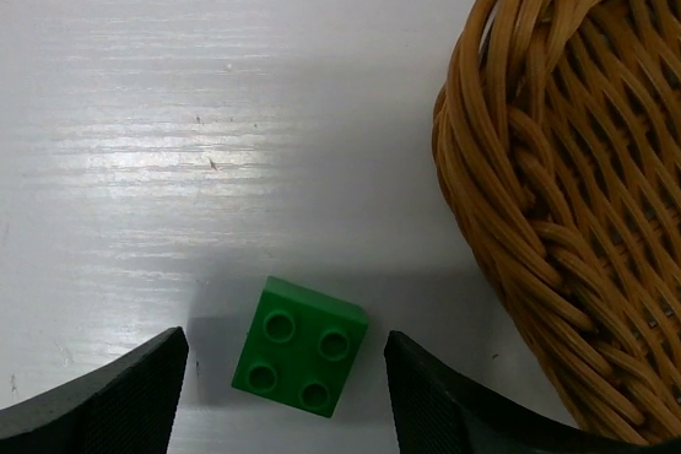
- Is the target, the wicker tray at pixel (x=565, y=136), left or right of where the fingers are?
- Right
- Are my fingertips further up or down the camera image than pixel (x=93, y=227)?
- Down
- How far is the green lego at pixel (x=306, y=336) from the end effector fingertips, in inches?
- 0.7 inches
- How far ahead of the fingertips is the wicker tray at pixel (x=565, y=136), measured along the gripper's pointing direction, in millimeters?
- 28 millimeters
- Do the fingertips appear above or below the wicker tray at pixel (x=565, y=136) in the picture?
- Below
